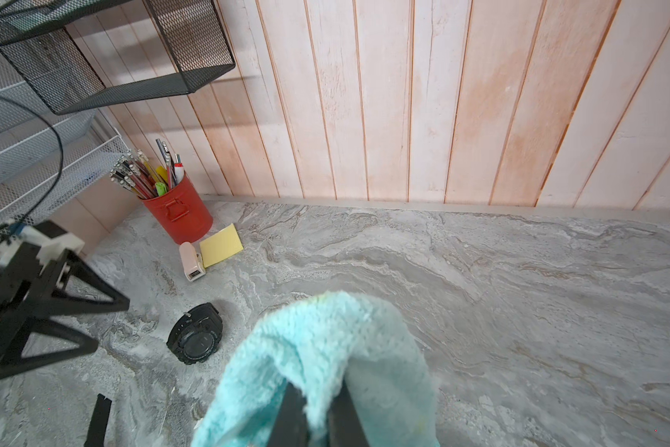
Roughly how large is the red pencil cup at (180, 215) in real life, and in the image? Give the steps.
Actual size ~ 11.1 cm
Edge pixels: (167, 192), (195, 241)
Size in the image = sqrt((195 - 167)**2 + (241 - 192)**2) = 56 px
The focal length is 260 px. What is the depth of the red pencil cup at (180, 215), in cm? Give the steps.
Distance from the camera = focal length * actual size / size in the image = 260 * 11.1 / 56 = 51.5 cm
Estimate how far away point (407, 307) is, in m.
0.346
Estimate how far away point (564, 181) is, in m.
0.387
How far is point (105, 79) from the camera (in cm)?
57.7
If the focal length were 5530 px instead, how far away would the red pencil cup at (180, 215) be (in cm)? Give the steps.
Distance from the camera = focal length * actual size / size in the image = 5530 * 11.1 / 56 = 1096.1 cm
